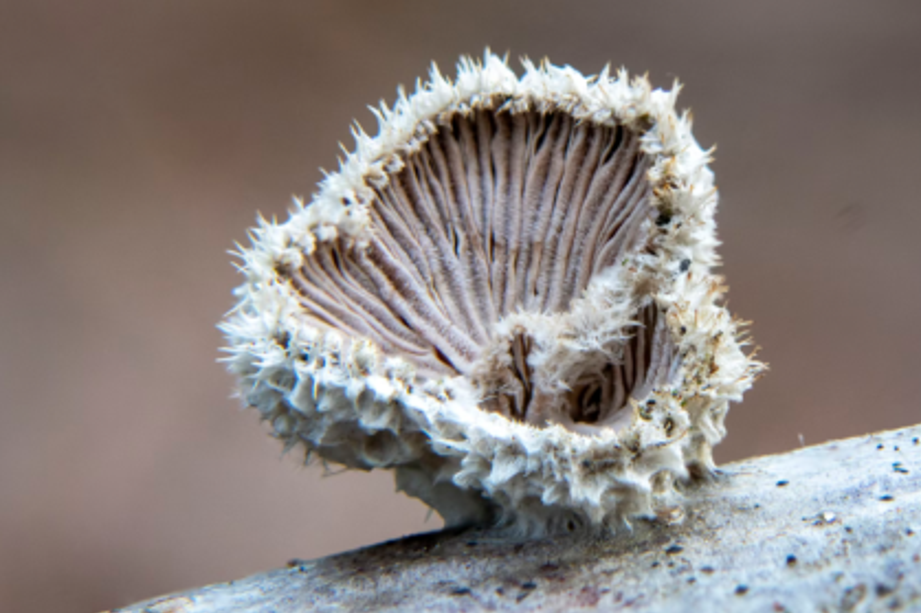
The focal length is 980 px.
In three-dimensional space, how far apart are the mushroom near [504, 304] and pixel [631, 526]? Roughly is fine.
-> 1 centimeter
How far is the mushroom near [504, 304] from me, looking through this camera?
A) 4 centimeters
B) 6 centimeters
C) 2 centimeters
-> A
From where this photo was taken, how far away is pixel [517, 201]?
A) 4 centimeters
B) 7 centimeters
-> A
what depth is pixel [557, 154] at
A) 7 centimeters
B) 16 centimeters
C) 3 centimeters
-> C
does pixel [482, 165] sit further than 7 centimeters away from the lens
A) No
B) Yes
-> A
